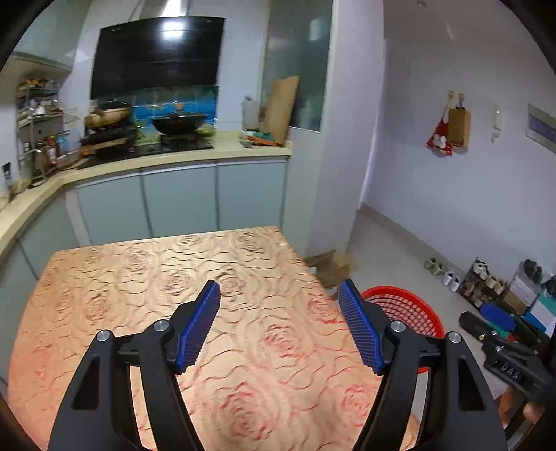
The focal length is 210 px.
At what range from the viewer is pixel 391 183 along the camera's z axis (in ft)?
6.58

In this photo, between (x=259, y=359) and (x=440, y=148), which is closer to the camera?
(x=259, y=359)

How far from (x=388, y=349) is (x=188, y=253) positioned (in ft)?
1.42

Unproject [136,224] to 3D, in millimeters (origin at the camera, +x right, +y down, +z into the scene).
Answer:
(-687, -28, 884)

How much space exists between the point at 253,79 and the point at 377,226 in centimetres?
183.2

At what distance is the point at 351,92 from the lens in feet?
2.46

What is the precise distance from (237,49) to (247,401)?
5.631ft

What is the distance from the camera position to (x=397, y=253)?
1700 mm

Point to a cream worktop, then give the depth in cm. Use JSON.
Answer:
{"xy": [181, 154], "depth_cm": 84.6}

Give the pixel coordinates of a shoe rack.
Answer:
(487, 284)

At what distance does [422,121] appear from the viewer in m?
1.47

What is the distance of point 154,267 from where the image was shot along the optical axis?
0.38m

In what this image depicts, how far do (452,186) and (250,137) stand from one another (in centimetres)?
170.0

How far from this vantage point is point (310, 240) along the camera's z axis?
1.10m

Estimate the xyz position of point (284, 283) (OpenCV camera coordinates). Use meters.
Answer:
(0.013, 0.098, 0.385)

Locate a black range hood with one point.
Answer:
(156, 56)

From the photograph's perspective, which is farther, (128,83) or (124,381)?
(128,83)

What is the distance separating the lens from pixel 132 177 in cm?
77.3

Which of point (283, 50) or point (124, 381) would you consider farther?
point (283, 50)

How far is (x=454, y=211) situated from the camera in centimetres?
140.5
